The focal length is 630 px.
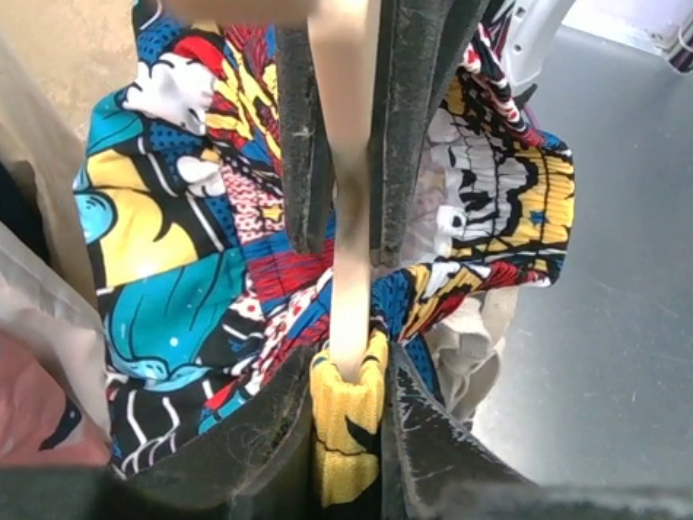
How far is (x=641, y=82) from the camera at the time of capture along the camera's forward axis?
73.5 cm

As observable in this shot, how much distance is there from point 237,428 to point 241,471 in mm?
16

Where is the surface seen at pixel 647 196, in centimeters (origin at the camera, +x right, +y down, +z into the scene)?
(32.8, -6.9, 66.1)

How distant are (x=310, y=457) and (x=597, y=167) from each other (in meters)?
0.648

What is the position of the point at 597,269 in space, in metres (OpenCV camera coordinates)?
(0.252, 0.010, 0.612)

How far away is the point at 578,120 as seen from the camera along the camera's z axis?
695 millimetres

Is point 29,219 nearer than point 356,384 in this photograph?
No

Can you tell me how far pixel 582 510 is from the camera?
0.032 metres

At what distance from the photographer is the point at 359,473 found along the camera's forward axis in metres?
0.101

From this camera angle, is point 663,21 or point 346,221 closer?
point 346,221

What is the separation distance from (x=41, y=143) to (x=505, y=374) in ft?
1.332

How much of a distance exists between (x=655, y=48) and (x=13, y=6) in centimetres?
74.4

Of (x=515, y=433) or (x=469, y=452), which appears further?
(x=515, y=433)

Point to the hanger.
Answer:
(350,262)

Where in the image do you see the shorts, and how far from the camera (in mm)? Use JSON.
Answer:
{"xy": [184, 262], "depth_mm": 189}

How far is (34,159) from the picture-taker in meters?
0.320

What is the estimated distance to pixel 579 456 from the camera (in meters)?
0.529

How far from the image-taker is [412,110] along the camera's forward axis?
3.68 inches

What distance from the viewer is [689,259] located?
632 mm
